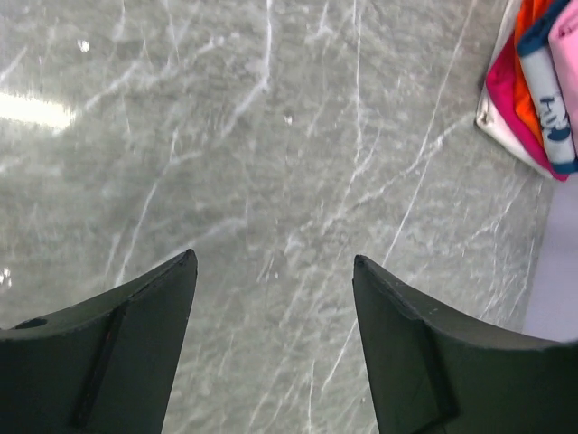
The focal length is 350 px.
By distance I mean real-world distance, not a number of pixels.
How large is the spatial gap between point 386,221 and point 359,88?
0.530 feet

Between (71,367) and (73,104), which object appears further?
(73,104)

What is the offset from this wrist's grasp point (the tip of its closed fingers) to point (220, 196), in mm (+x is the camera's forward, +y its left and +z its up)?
(174, 55, 38)

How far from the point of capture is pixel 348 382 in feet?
1.50

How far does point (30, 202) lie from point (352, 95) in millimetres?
310

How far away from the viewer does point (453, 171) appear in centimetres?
49.3

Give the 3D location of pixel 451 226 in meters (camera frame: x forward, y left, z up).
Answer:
(0.512, -0.238, -0.010)

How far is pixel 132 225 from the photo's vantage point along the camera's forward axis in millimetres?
288

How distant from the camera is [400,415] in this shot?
0.09 meters

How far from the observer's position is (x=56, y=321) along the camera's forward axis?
0.08m

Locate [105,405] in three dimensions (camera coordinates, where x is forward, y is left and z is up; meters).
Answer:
(0.078, 0.041, -0.041)

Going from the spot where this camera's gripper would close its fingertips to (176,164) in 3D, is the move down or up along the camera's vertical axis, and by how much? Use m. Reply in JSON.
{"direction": "up", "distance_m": 0.064}

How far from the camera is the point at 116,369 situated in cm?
8.2

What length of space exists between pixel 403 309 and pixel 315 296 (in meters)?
0.32

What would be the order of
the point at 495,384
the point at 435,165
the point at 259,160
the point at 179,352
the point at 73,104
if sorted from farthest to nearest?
the point at 435,165 → the point at 259,160 → the point at 73,104 → the point at 179,352 → the point at 495,384

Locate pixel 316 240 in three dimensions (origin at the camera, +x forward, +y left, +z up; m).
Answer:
(0.389, -0.032, -0.024)

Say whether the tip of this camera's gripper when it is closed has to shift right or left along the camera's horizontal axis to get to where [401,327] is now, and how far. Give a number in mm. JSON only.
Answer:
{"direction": "right", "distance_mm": 34}

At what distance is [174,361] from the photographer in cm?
12.1

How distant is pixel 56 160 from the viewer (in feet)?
0.83

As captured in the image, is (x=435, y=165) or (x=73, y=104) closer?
(x=73, y=104)

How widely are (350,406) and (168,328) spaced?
1.412ft

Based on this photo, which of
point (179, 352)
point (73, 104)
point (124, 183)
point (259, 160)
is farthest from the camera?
point (259, 160)

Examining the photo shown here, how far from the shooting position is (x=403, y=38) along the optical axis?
0.40m

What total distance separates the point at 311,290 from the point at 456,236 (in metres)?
0.26

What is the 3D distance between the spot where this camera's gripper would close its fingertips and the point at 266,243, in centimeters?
20.9

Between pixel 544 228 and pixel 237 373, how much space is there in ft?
2.10
